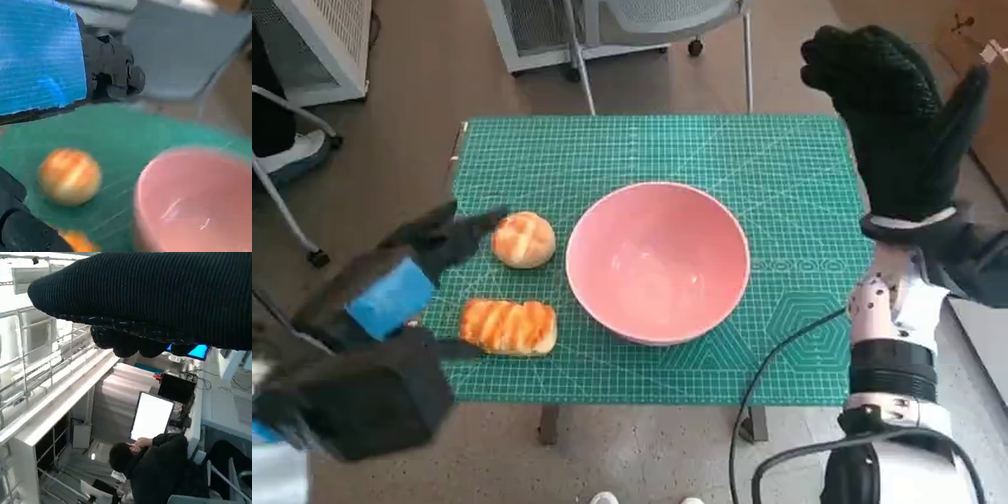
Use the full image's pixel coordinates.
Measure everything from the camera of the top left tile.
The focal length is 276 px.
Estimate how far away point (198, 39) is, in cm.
87.7
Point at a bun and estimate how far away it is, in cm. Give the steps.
Position in the image: (69, 176)
Endpoints: (38, 176), (102, 176)
Span in the image = 102 - 38 = 64 px
Physical span ~ 8.2 cm
Depth = focal length * physical span / span in the image = 276 * 8.2 / 64 = 35.4 cm
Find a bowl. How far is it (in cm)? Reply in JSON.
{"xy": [224, 227], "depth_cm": 34.0}
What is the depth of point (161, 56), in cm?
88.9
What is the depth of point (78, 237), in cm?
27.4
